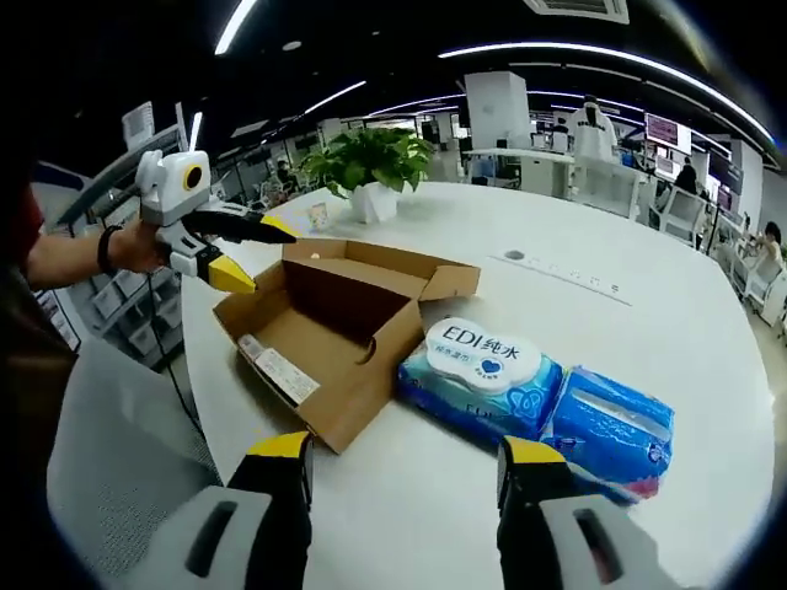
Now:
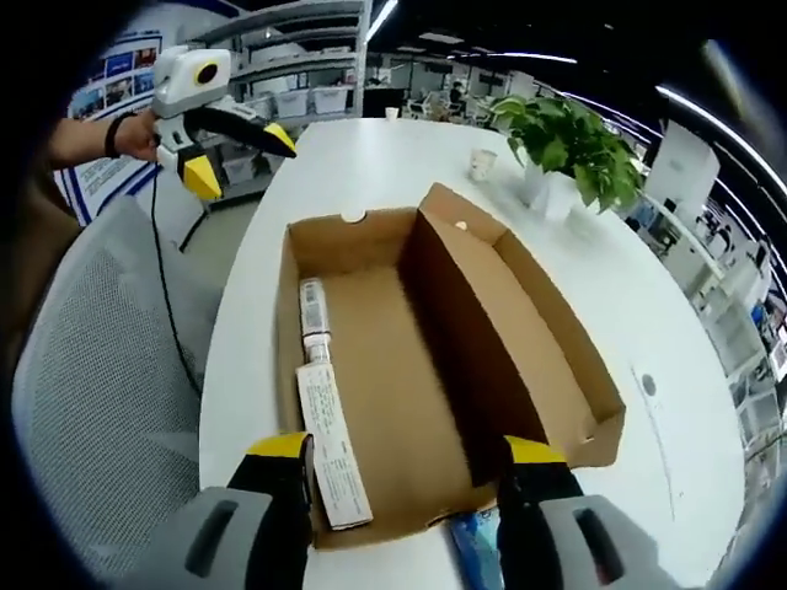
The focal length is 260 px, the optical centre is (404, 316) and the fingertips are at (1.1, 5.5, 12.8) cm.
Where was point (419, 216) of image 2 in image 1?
[285, 263]
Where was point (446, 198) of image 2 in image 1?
[297, 245]
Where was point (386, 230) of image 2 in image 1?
[271, 284]
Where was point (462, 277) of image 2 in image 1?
[334, 275]
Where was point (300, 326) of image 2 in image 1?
[248, 358]
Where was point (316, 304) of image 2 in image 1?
[252, 344]
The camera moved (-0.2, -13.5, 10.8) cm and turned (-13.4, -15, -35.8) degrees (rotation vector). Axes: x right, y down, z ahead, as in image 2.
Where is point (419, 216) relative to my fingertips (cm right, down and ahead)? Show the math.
In image 1: (285, 263)
Lens distortion: too large to triangulate
Depth ≈ 28.2 cm
Right of the camera ≈ 1.7 cm
Down from the camera ≈ -11.5 cm
Offset = (right, down, depth) - fingertips = (1.7, -11.5, 28.2) - (1.1, 5.5, 12.8) = (0.6, -17.0, 15.4) cm
Between the fingers? no
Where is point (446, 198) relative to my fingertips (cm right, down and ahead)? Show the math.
In image 1: (297, 245)
Lens distortion: too large to triangulate
Depth ≈ 28.9 cm
Right of the camera ≈ 5.1 cm
Down from the camera ≈ -14.4 cm
Offset = (right, down, depth) - fingertips = (5.1, -14.4, 28.9) - (1.1, 5.5, 12.8) = (4.0, -19.9, 16.1) cm
Between the fingers? no
